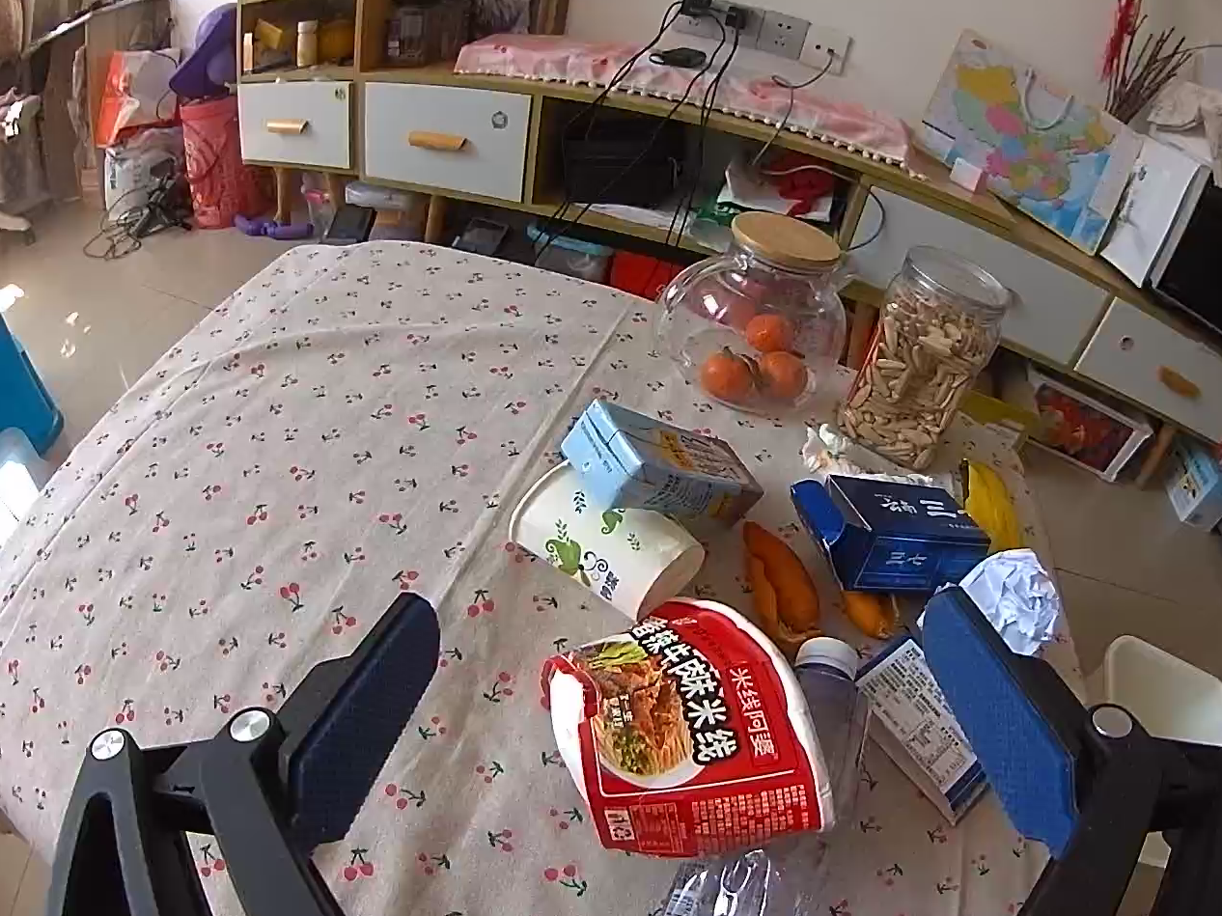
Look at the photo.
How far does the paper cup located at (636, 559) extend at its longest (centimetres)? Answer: Estimated 10 centimetres.
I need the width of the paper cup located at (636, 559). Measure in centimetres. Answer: Probably around 4 centimetres.
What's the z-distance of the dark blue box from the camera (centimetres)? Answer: I'd say 32 centimetres.
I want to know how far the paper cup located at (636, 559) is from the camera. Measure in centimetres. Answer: Its depth is about 29 centimetres.
